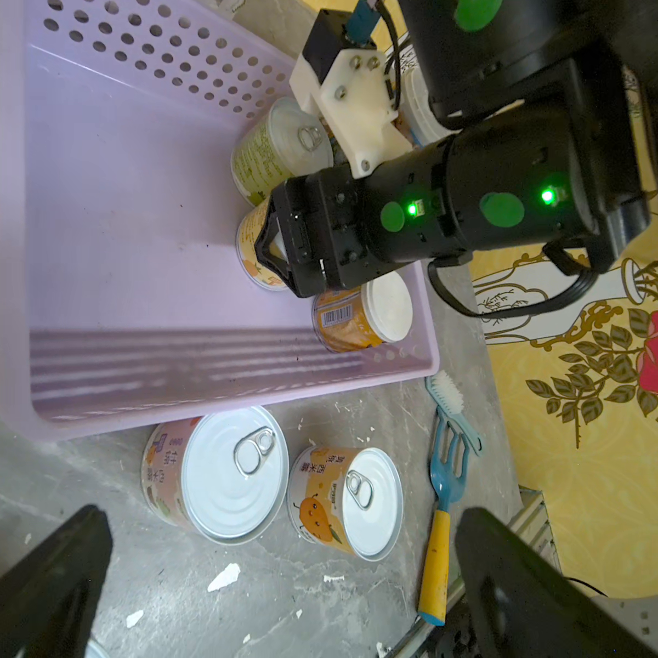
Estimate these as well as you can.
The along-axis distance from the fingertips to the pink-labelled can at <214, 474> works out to 9 cm.
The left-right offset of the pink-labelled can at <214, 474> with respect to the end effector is 4 cm to the left.
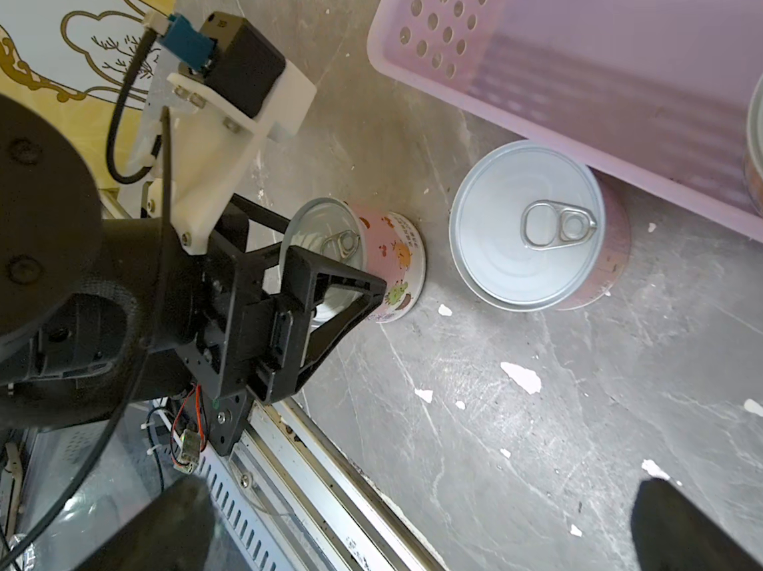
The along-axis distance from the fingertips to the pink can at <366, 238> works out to 18 cm.
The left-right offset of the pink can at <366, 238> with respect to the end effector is 3 cm to the left.
